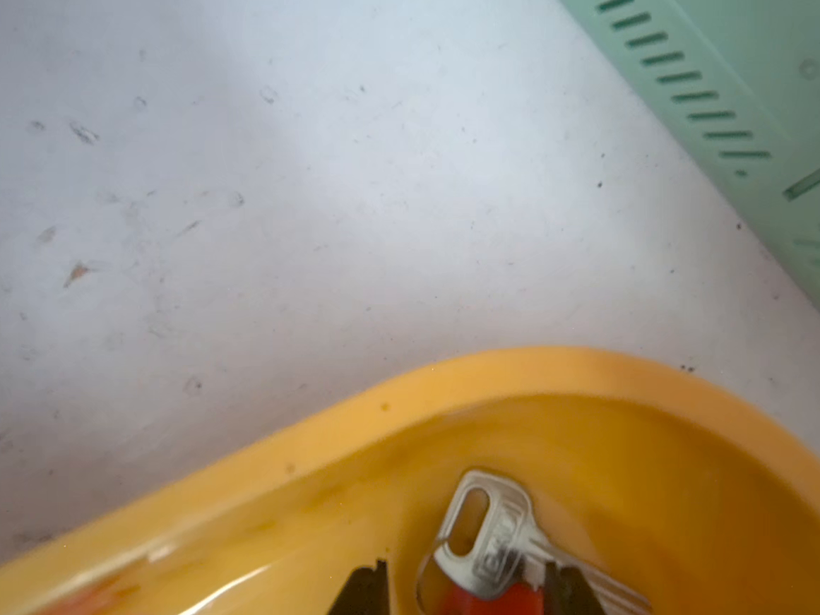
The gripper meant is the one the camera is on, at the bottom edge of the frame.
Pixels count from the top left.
Would you say the silver key is less than 4.1 centimeters from the gripper's fingertips? Yes or no?
yes

